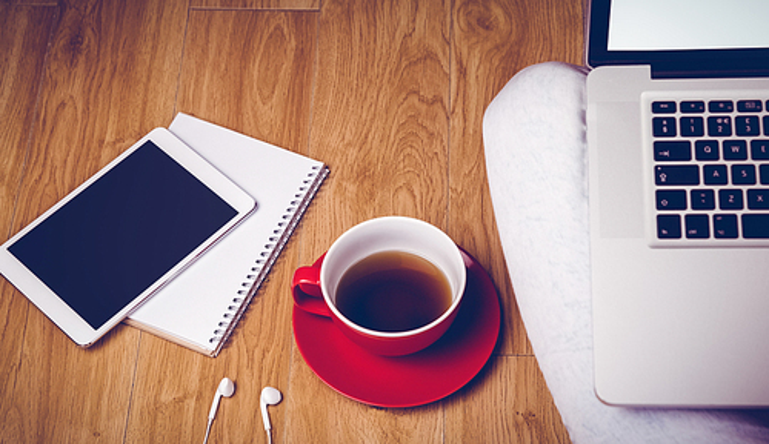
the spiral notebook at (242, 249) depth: 21.0 inches.
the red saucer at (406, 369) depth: 17.9 inches.
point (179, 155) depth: 22.4 inches.
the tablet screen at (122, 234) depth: 21.4 inches.
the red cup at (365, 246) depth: 17.7 inches.
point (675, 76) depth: 16.3 inches.
